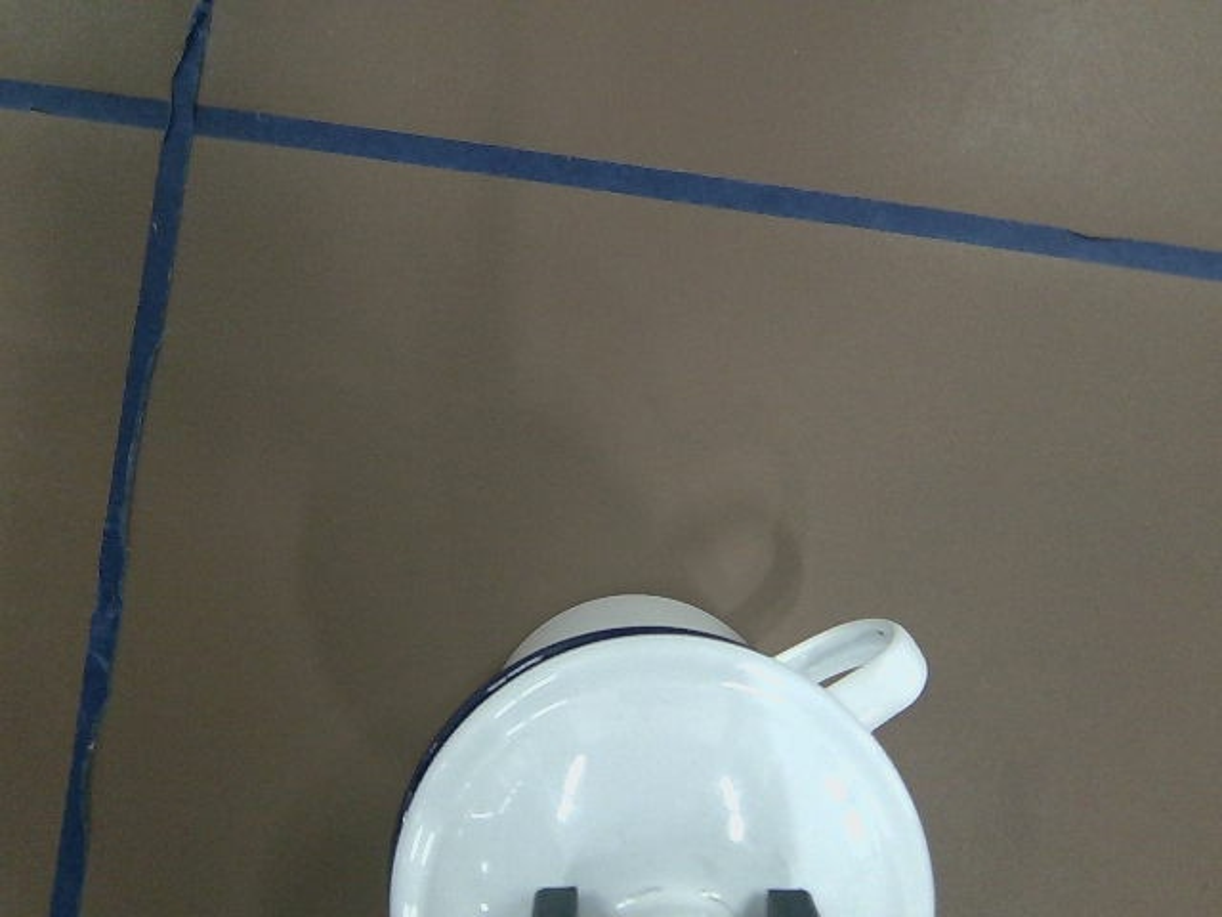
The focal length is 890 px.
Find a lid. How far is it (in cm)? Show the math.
Pixel: (673, 772)
Edge pixels: (424, 774), (896, 774)
Span in pixels = 896 − 424 = 472 px
Real span ≈ 9.0 cm
Distance from the camera = focal length × real span ÷ span in pixels = 890 × 9.0 ÷ 472 = 17.0 cm
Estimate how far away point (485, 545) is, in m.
0.291
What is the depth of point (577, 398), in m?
0.290
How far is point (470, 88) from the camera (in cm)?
29.0
